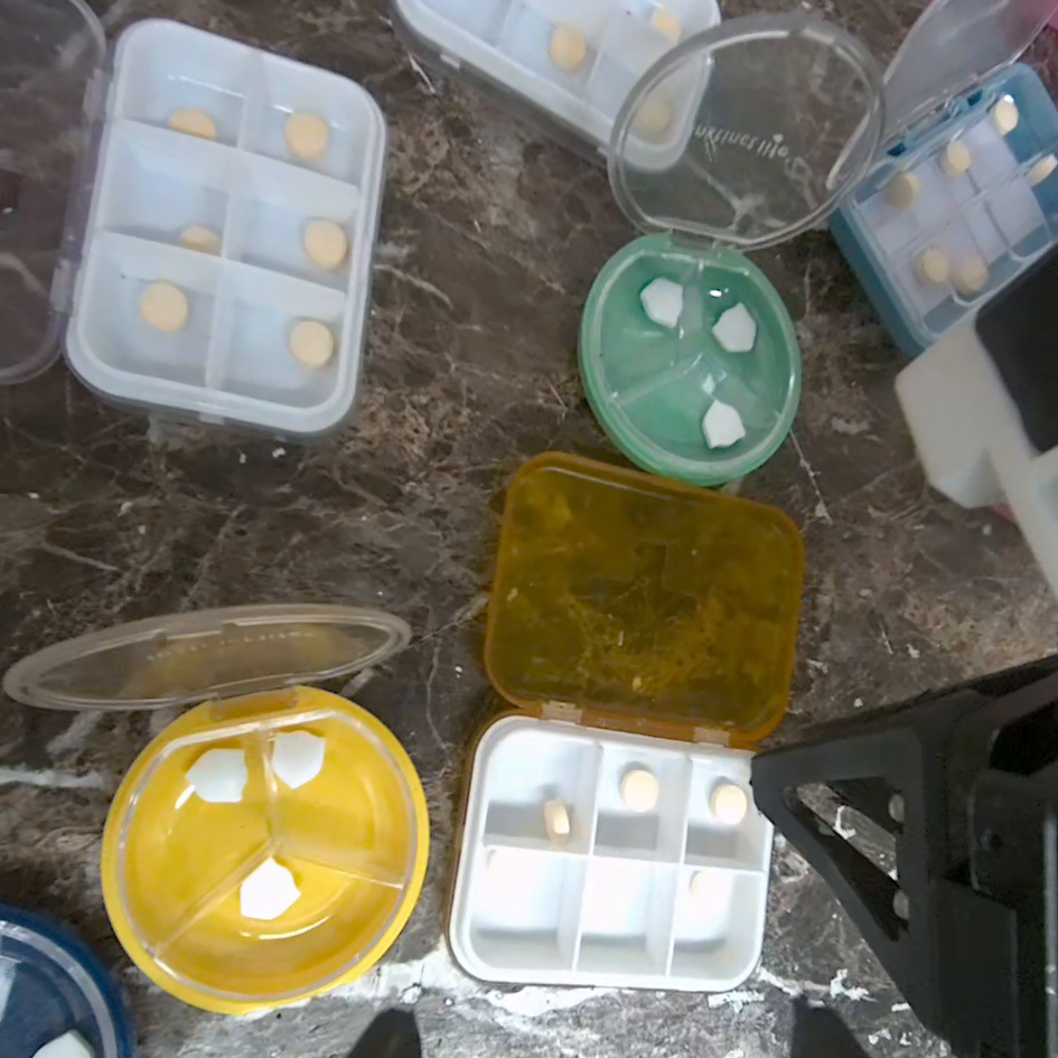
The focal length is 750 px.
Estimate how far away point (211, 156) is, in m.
0.191
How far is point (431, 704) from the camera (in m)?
0.218
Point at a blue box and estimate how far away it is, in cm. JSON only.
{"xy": [966, 205], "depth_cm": 28.5}
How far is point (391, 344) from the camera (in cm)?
22.1
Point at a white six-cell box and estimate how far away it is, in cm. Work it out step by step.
Pixel: (228, 224)
Opposite edges: (198, 415), (267, 52)
Apparent size = √((267 - 198)² + (415 - 52)²) = 369 px
Real size ≈ 9.5 cm
Depth = focal length × real size / apparent size = 750 × 9.5 / 369 = 19.3 cm
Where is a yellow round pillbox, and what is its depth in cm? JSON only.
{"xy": [267, 844], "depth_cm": 19.6}
